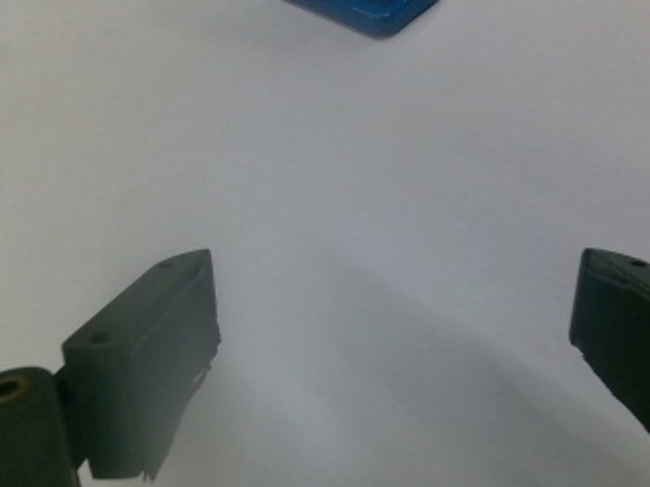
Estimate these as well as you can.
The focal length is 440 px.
Q1. what depth is point (x=23, y=370) at
Reply in plain English.
A1. Point (x=23, y=370) lies at roughly 6.6 cm from the camera.

Q2. What's the depth of point (x=321, y=356) in this frame? Reply in plain English.
A2. In camera coordinates, point (x=321, y=356) has a depth of 14.1 cm.

Q3. What distance is there between point (x=321, y=356) and point (x=518, y=333)? Reply in plain English.
A3. distance from point (x=321, y=356) to point (x=518, y=333) is roughly 6.2 cm

Q4. Quick one: depth of point (x=441, y=228)? Reply in plain English.
A4. Point (x=441, y=228) lies at roughly 15.6 cm from the camera.

